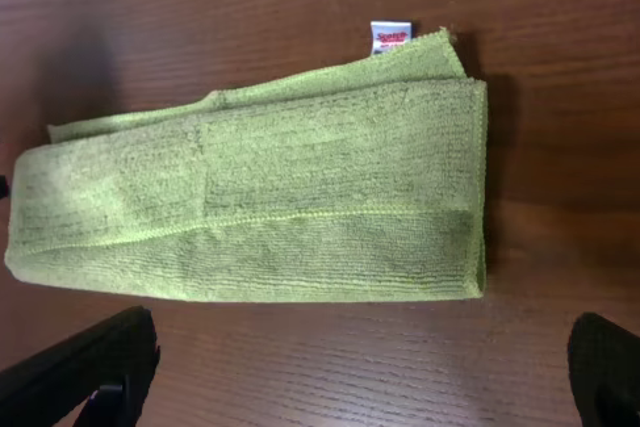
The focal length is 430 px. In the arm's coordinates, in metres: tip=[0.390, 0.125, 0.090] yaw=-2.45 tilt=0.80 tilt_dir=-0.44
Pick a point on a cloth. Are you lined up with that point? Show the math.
Cloth: at (288, 191)
Where the gripper would land if it went straight down: (454, 329)
Gap right in the image ~ -0.072 m
Gap up in the image ~ 0.064 m
Image right, in the arm's axes = (cos(yaw), sin(yaw)) = (cos(-2.45), sin(-2.45)) = (-0.770, -0.638)
Image up, in the arm's axes = (-sin(yaw), cos(yaw)) = (0.638, -0.770)
Move = gap right * image right + gap up * image up = -0.072 * (-0.770, -0.638) + 0.064 * (0.638, -0.770) = (0.096, -0.003) m
Target = tip + move = (0.390, 0.125) + (0.096, -0.003) = (0.486, 0.122) m
Distance to move = sqrt(0.096**2 + (-0.003)**2) = 0.096 m
Lined up (within 0.02 m)? 0.096 >= 0.02, so no
